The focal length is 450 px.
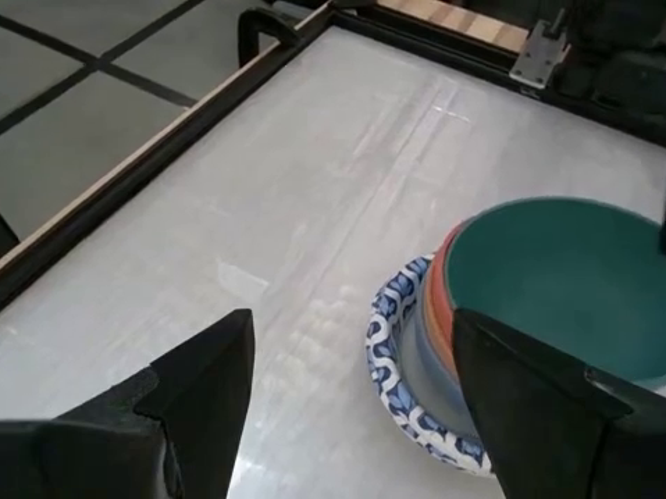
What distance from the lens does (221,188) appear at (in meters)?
0.502

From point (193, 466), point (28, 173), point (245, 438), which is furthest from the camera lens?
point (28, 173)

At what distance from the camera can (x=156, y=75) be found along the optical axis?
1.959 m

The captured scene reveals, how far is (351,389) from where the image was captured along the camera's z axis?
37.5cm

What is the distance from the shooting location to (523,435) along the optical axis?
0.078 metres

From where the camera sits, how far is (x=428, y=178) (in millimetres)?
556

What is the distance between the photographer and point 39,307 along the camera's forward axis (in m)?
0.380

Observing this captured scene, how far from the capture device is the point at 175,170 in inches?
20.09

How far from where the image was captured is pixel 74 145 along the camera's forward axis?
64.34 inches

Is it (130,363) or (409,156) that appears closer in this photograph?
(130,363)

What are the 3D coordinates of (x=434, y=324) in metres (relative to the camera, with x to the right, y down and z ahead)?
(0.069, 0.052, 0.311)

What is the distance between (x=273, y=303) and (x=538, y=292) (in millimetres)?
226

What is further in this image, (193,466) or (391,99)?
(391,99)

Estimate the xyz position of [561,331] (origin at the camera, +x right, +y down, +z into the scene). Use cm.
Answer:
(17.3, 6.3, 34.9)

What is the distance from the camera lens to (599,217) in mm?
334

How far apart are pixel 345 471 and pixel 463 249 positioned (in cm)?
18.8

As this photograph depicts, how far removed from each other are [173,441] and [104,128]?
192.9 centimetres

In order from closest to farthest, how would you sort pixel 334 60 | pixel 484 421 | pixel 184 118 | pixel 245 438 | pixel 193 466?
pixel 193 466 < pixel 484 421 < pixel 245 438 < pixel 184 118 < pixel 334 60

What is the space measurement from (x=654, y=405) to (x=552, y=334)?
0.315 metres

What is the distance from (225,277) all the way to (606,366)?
0.317 metres

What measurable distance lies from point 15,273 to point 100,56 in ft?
6.624

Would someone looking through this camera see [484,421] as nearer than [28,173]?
Yes

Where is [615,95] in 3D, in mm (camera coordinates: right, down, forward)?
(155, -85, 254)
